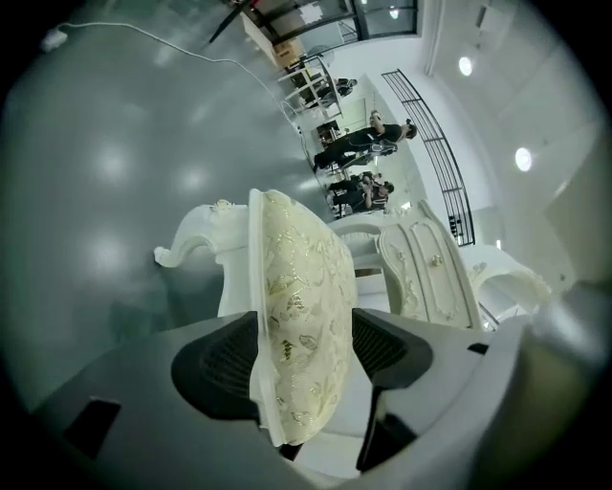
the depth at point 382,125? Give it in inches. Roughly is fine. 58 inches
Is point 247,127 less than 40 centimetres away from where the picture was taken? no
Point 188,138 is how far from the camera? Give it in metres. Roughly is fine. 0.41 metres
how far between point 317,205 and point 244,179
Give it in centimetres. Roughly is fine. 126 centimetres
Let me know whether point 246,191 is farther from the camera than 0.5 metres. yes
